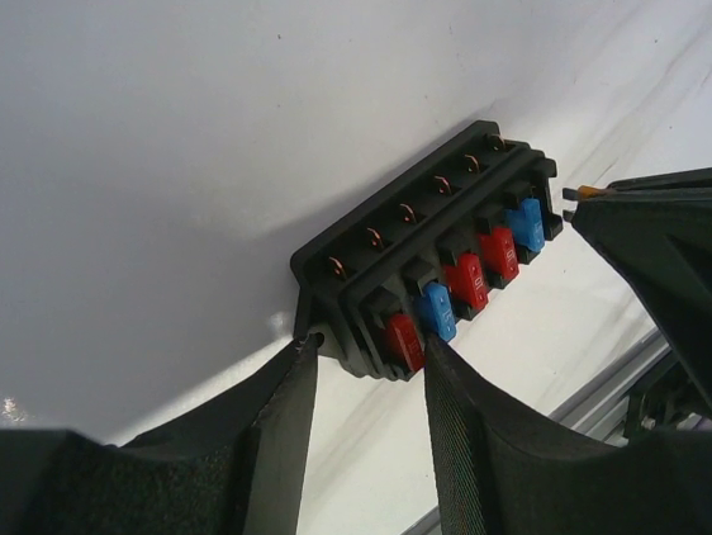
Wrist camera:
Which has the lower depth value, pixel (221, 127) or pixel (578, 132)? Tell me briefly. Pixel (221, 127) is nearer.
Tell me how far into the scene pixel (369, 502) sits, measured from the camera. Answer in meters. Tell me briefly. Roughly 0.206 m from the viewpoint.
Which one is farther, camera-wise: pixel (559, 75) or pixel (440, 116)? Tell me briefly. My answer is pixel (559, 75).
What's the depth of pixel (626, 17) in this frame (meters)? Tell me briefly. Around 0.228 m.
What distance separates pixel (369, 502) from pixel (221, 127) (meters)? Tell me briefly. About 0.161 m.
